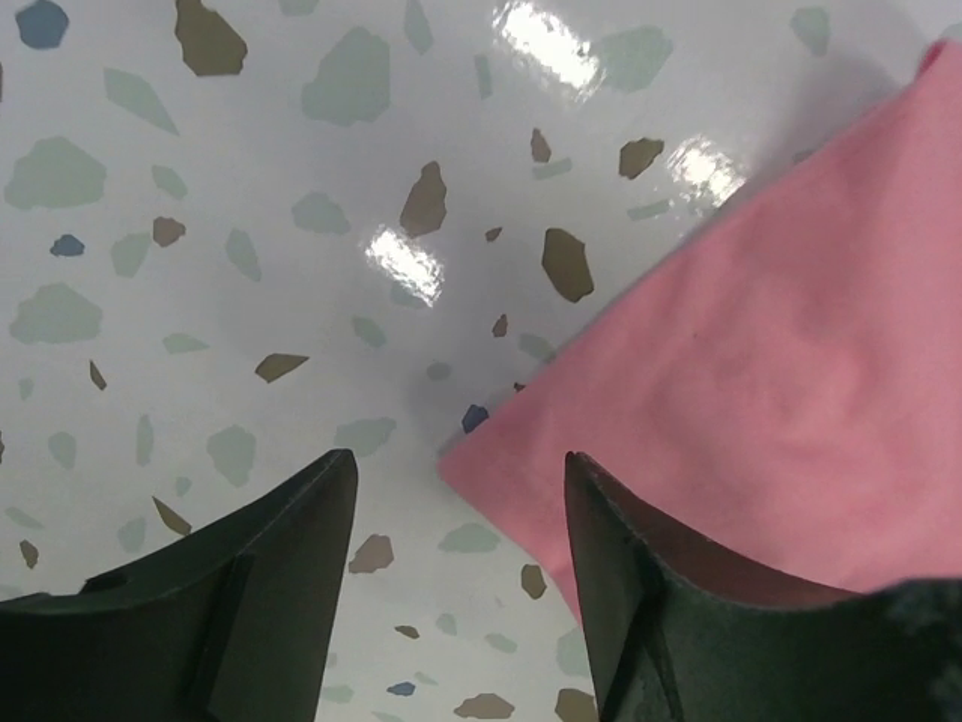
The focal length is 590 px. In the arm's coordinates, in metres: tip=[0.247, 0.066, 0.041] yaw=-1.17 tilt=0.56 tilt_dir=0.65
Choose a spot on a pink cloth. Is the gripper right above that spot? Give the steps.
Pink cloth: pixel (770, 387)
Spot straight below the gripper: (478, 415)
Error right in the image ≈ 0.084 m
Error up in the image ≈ 0.013 m
Image right, in the arm's axes = (cos(yaw), sin(yaw)) = (cos(-1.17), sin(-1.17)) = (0.390, -0.921)
Image up, in the arm's axes = (-sin(yaw), cos(yaw)) = (0.921, 0.390)
Move = error right × image right + error up × image up = 0.084 × (0.390, -0.921) + 0.013 × (0.921, 0.390) = (0.045, -0.072) m
Target = tip + move = (0.247, 0.066) + (0.045, -0.072) = (0.292, -0.006) m
Distance to move = √(0.045² + (-0.072)²) = 0.085 m
Lined up (within 0.02 m)? 0.085 ≥ 0.02, so no
